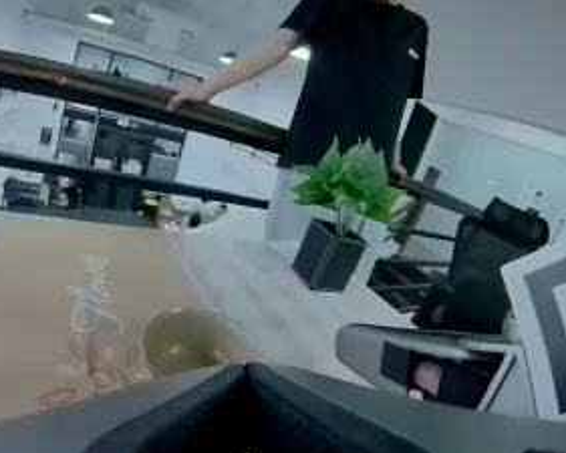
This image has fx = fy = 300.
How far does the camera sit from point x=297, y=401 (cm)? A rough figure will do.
Around 8 centimetres.
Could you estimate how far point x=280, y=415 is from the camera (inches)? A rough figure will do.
It's roughly 3 inches from the lens.
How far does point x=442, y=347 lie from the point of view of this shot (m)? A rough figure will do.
It's about 0.14 metres away.
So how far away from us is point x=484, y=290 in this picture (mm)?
Point x=484, y=290 sits about 1350 millimetres away.
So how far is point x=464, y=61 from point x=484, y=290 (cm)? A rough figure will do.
Estimated: 311 centimetres.
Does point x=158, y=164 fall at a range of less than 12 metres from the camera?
Yes.
